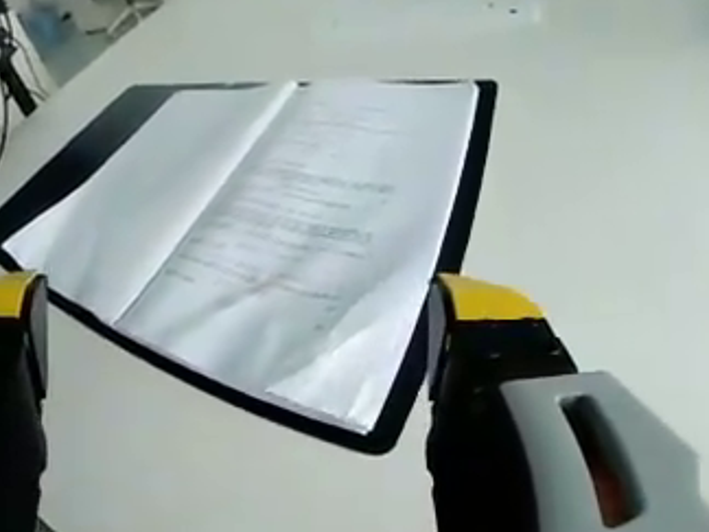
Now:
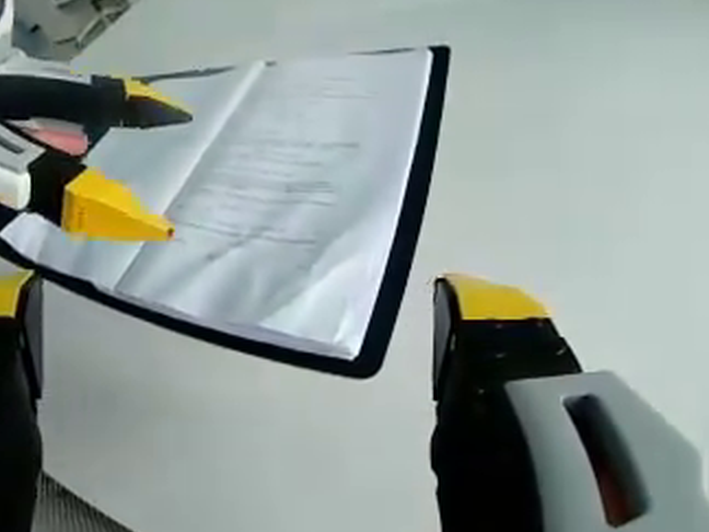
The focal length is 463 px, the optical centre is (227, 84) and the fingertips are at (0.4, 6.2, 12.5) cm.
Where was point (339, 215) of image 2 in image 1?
[365, 270]
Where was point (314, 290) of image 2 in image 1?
[331, 356]
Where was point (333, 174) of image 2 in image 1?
[363, 220]
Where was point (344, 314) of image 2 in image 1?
[362, 386]
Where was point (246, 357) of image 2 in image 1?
[253, 418]
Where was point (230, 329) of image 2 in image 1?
[238, 387]
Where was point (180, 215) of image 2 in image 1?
[193, 250]
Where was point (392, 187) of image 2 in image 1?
[426, 242]
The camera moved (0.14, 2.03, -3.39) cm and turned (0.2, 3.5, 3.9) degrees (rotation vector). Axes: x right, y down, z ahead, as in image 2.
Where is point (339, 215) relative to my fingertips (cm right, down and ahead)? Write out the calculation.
In image 1: (365, 270)
Lens distortion: too large to triangulate
Depth ≈ 29.1 cm
Right of the camera ≈ 7.4 cm
Down from the camera ≈ 8.7 cm
Offset = (right, down, depth) − fingertips = (7.4, 8.7, 29.1) − (0.4, 6.2, 12.5) = (7.0, 2.5, 16.6) cm
If I closed now, would that point be between the fingertips? no
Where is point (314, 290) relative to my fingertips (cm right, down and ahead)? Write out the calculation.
In image 1: (331, 356)
Lens distortion: too large to triangulate
Depth ≈ 24.3 cm
Right of the camera ≈ 4.9 cm
Down from the camera ≈ 11.8 cm
Offset = (right, down, depth) − fingertips = (4.9, 11.8, 24.3) − (0.4, 6.2, 12.5) = (4.5, 5.6, 11.8) cm
If I closed now, would that point be between the fingertips? no
